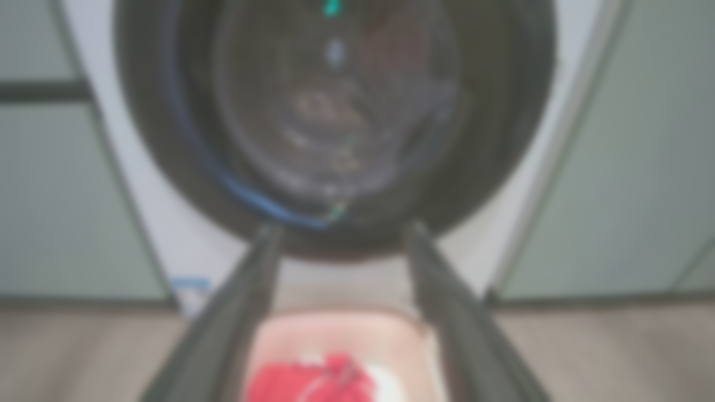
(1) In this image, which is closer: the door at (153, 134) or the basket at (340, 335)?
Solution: The door
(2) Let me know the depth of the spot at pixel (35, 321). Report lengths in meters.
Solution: Approximately 0.645 m
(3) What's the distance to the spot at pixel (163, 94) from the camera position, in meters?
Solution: Approximately 0.347 m
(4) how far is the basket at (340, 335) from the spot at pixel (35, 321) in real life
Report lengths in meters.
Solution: Approximately 0.702 m
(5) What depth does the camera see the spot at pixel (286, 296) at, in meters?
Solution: Approximately 0.596 m
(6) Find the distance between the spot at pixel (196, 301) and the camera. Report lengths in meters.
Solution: Approximately 0.600 m
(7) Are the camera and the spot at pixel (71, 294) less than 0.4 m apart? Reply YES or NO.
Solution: NO
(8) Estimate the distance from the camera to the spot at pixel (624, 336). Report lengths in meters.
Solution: Approximately 0.683 m
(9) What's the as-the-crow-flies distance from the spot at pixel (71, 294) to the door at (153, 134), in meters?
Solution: Approximately 0.463 m
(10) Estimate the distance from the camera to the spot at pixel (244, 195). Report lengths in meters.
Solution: Approximately 0.429 m
